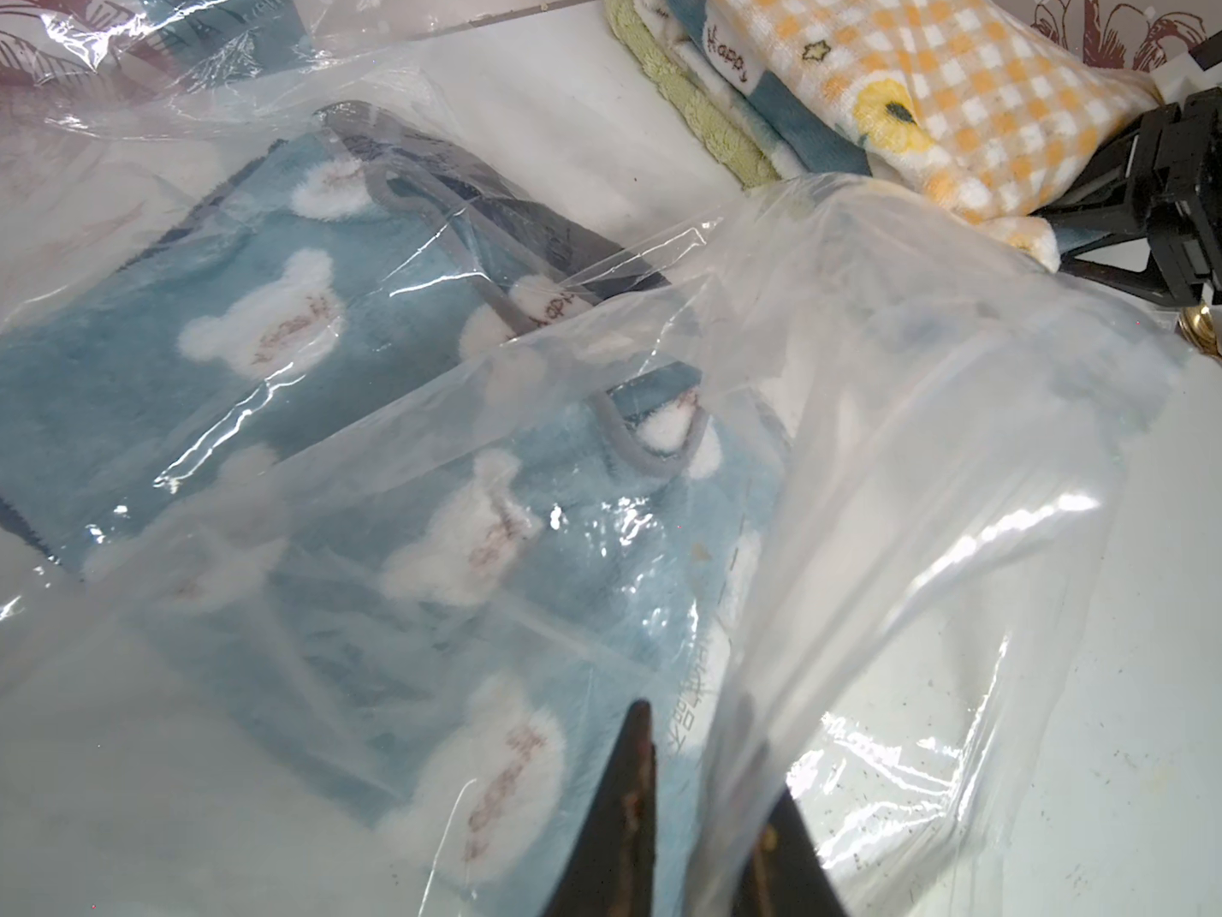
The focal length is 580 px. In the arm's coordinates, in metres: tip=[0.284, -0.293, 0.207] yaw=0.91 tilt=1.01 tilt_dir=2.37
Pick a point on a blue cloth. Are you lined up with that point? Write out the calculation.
Blue cloth: at (821, 148)
Spot straight below the gripper: (608, 742)
Offset right in the picture: about 0.106 m
Offset up in the picture: about 0.298 m
Picture right, in the arm's axes = (cos(yaw), sin(yaw)) = (cos(0.91), sin(0.91)) = (0.614, 0.790)
Picture up, in the arm's axes = (-sin(yaw), cos(yaw)) = (-0.790, 0.614)
Move = offset right * picture right + offset up * picture up = 0.106 * (0.614, 0.790) + 0.298 * (-0.790, 0.614) = (-0.170, 0.267) m
New position = tip + move = (0.284, -0.293) + (-0.170, 0.267) = (0.114, -0.026) m
Distance to move = sqrt((-0.170)^2 + 0.267^2) = 0.317 m
Lined up (within 0.02 m)? 0.317 >= 0.02, so no
